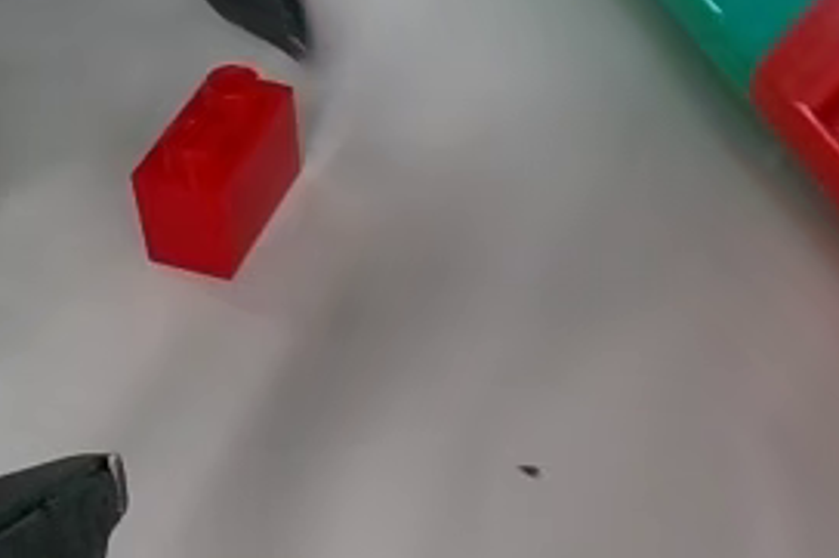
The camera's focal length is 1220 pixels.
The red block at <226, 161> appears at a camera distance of 20.2 cm.
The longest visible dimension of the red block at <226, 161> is 3.6 cm.
